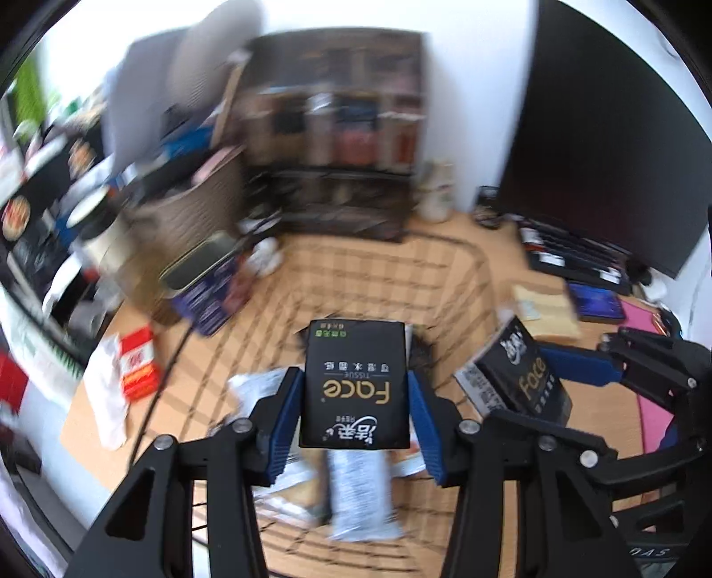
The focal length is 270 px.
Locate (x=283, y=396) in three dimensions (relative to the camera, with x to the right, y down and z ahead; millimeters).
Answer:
(-26, 35, 95)

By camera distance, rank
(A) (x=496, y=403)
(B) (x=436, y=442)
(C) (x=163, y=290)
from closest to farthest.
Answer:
(B) (x=436, y=442) → (A) (x=496, y=403) → (C) (x=163, y=290)

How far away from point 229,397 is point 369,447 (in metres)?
0.214

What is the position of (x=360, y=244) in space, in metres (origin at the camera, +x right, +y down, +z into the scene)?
(0.012, -0.089, 0.412)

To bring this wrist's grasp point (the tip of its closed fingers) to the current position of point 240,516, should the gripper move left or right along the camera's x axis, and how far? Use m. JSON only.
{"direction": "left", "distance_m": 0.025}

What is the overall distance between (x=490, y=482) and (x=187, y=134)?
1.637 ft

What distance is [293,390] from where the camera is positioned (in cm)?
10.1

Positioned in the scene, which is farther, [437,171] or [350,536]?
[437,171]

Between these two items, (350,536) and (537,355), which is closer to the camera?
(537,355)

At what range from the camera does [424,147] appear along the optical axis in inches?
16.12

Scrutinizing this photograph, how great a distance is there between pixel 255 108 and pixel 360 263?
0.263 meters

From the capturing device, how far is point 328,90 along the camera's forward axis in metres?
0.251

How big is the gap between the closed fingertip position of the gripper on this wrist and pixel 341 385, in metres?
0.019

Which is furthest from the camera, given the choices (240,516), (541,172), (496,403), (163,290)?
(541,172)

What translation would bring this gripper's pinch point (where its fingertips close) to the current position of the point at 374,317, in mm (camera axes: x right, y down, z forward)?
(26, -17, 196)

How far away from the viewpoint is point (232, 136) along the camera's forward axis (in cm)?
30.2

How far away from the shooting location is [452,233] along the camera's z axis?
0.442m

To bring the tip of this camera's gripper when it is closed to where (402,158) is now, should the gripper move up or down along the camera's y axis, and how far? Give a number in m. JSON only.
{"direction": "up", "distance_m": 0.216}

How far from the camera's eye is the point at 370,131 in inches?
11.26

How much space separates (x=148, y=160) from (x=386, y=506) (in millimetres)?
488

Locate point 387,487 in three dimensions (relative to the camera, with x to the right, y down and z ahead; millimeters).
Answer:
(25, 137, 167)

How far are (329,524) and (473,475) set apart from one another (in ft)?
0.663

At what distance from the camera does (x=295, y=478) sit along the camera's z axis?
16.0cm

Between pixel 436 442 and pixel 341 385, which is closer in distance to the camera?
pixel 436 442

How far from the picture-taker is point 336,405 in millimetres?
107

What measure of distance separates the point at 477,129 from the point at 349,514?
541 mm

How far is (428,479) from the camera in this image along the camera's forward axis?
210 mm
